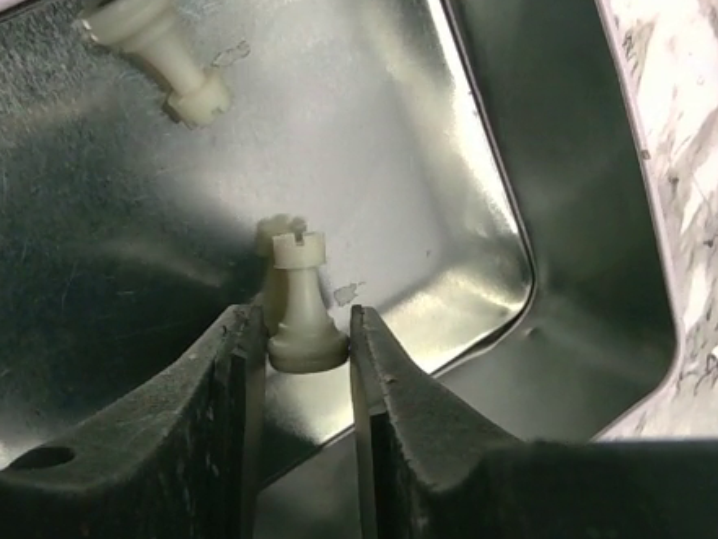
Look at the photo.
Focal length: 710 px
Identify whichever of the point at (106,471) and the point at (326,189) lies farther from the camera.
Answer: point at (326,189)
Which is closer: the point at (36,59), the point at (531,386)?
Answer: point at (36,59)
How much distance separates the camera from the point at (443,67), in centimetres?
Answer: 16
